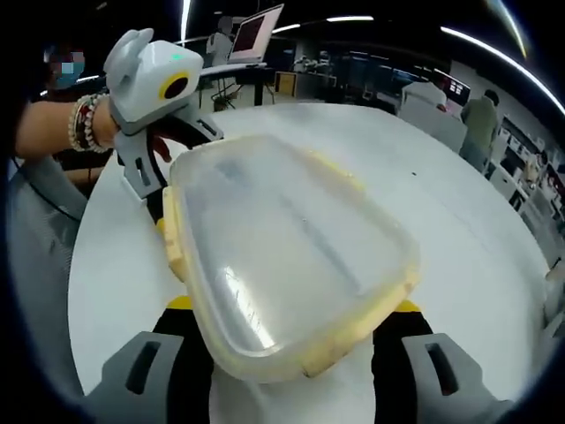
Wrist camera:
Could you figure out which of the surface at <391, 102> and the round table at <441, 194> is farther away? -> the surface at <391, 102>
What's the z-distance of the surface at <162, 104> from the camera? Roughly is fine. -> 11 centimetres
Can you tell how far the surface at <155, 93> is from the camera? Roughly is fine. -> 9 centimetres
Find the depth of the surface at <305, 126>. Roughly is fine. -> 41 centimetres
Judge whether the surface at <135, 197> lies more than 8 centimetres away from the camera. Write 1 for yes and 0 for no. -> 1
